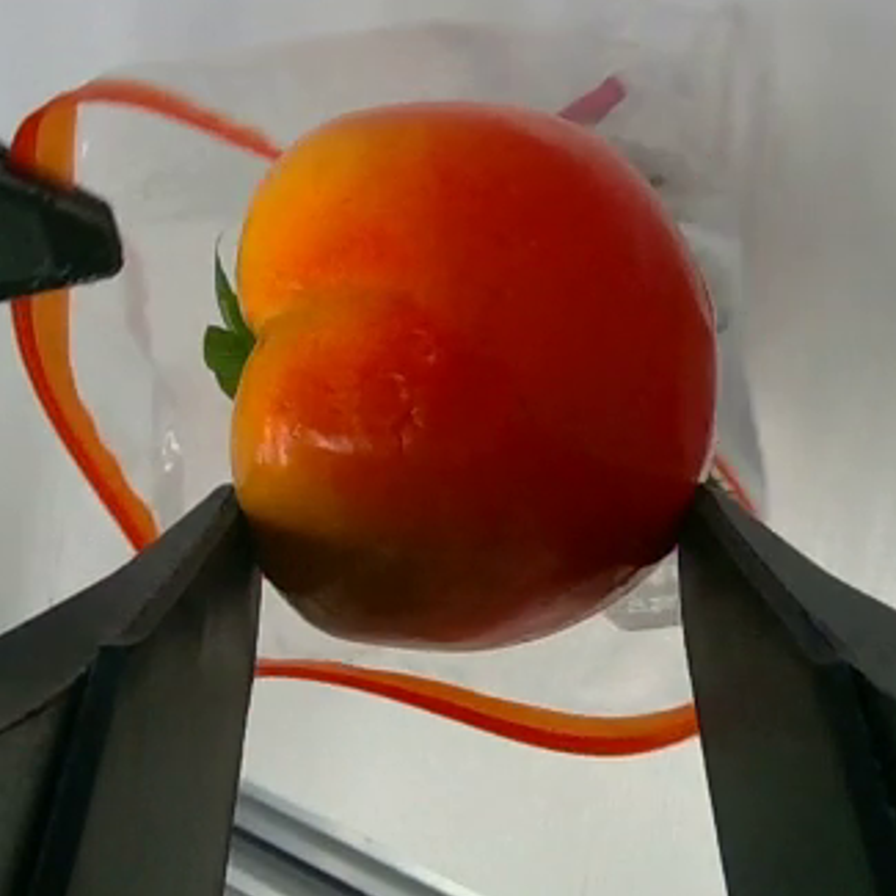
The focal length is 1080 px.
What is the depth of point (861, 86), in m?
0.386
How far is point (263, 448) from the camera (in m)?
0.122
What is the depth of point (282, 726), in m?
0.517
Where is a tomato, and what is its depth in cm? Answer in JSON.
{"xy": [464, 357], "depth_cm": 11.6}
